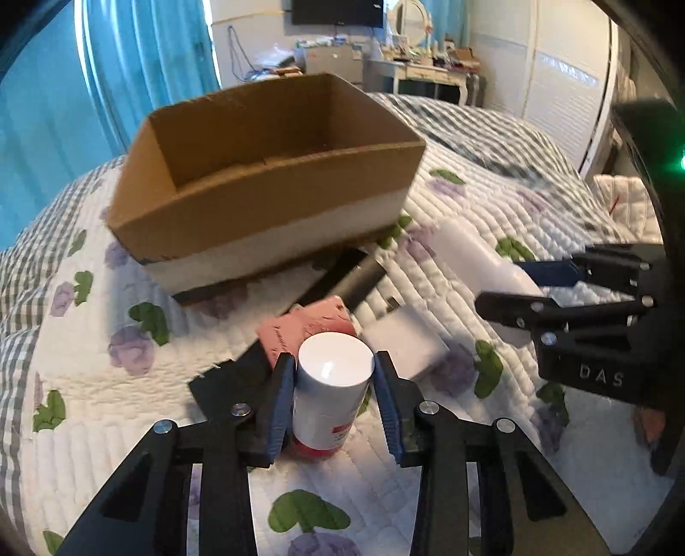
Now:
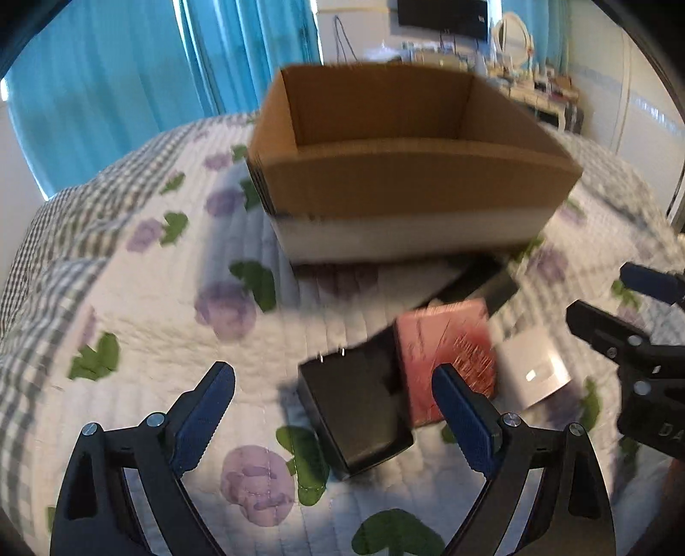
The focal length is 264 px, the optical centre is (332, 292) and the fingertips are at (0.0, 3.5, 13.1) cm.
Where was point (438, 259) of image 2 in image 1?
[303, 262]
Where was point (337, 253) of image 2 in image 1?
[201, 282]
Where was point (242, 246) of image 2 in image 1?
[137, 291]
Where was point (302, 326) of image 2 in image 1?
[193, 350]
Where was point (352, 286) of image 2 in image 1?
[228, 306]
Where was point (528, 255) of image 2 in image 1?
[396, 238]
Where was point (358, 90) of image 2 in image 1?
[220, 118]
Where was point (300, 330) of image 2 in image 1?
[192, 354]
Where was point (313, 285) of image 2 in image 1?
[196, 313]
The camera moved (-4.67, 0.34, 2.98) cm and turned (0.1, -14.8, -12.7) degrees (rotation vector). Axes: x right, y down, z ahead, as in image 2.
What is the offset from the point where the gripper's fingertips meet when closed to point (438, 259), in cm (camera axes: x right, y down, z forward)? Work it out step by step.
Match in image 1: (303, 262)
Lens distortion: too large to triangulate
Depth by eye: about 20.1 cm
Right of the camera: about 8.6 cm
Down from the camera: about -2.7 cm
From the fingertips = (right, down, depth) - fingertips = (8.6, -2.7, 20.1) - (0.0, 3.5, 13.1) = (8.6, -6.2, 7.0) cm
If I closed now, would that point be between the fingertips? no
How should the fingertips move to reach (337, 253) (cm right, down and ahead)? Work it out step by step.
Match in image 1: (201, 282)
Lens distortion: too large to triangulate
Depth by eye: about 16.7 cm
Right of the camera = (x - centre x) * depth / focal length = (337 - 332) * 16.7 / 264 = 0.3 cm
Down from the camera = (y - centre y) * depth / focal length = (253 - 292) * 16.7 / 264 = -2.5 cm
From the fingertips = (right, down, depth) - fingertips = (0.3, -2.5, 16.7) - (0.0, 3.5, 13.1) = (0.3, -6.0, 3.6) cm
If I closed now, would that point be between the fingertips? no
